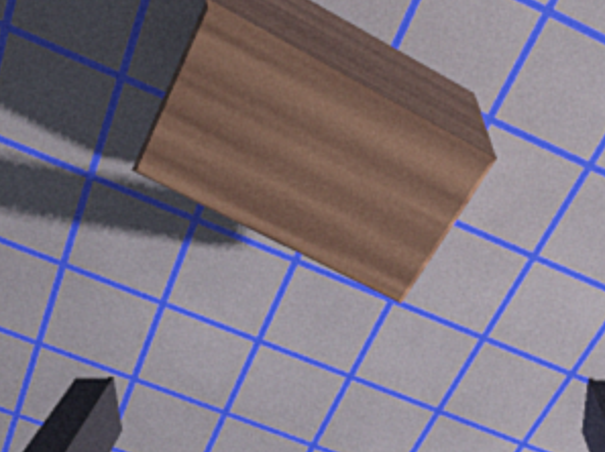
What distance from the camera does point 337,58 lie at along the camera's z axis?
0.150m

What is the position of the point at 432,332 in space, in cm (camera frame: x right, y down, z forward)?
(4.3, 3.5, 22.8)

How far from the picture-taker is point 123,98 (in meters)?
0.209

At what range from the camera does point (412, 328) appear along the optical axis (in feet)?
0.751

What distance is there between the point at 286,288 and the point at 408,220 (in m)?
0.084

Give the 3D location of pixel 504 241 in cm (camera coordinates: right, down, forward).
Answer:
(6.2, 0.5, 21.1)

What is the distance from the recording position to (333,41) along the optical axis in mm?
161

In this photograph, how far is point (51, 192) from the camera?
225 millimetres

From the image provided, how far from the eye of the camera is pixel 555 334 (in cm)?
22.3

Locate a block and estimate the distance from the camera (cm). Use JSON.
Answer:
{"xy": [316, 135], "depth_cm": 14.6}

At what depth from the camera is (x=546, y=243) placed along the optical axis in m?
0.210

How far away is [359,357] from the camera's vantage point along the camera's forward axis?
0.236 meters
